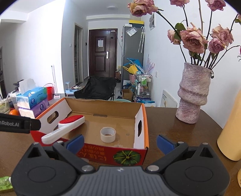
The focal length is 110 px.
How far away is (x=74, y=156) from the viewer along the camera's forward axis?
0.065 meters

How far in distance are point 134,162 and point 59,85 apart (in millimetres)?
2802

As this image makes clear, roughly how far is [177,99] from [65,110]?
0.979m

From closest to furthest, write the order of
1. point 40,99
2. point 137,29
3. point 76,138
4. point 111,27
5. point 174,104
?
1. point 76,138
2. point 40,99
3. point 174,104
4. point 137,29
5. point 111,27

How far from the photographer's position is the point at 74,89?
2.705m

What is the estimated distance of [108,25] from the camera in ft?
11.401

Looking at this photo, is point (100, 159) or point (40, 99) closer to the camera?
point (100, 159)

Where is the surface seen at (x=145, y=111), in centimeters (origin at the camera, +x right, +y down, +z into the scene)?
(7.5, 0.8, 34.2)

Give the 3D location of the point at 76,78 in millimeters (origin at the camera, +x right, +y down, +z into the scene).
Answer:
(-1472, -1006, 3464)

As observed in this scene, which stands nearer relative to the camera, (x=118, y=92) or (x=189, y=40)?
(x=189, y=40)

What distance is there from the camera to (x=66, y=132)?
23.7 cm

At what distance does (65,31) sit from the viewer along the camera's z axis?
6.661 feet

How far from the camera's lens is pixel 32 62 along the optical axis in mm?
2081

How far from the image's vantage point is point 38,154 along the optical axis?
0.217 ft

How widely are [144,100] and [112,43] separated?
3.252 m

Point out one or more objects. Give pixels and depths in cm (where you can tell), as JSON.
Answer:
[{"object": "brush", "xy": [67, 125], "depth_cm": 26.3}, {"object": "yellow container", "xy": [231, 132]}, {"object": "tape", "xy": [107, 134]}, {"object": "green bottle", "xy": [4, 182]}]

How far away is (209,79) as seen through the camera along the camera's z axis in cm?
30.9

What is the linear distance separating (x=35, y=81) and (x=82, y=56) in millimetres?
1865
